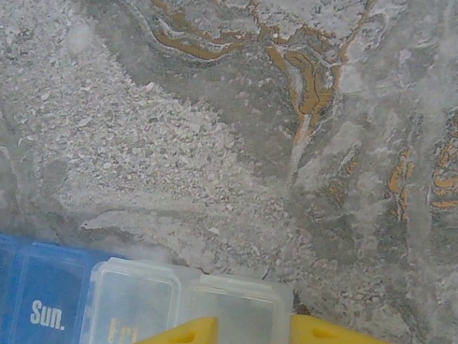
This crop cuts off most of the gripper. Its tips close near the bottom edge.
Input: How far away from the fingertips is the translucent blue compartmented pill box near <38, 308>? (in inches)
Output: 2.6
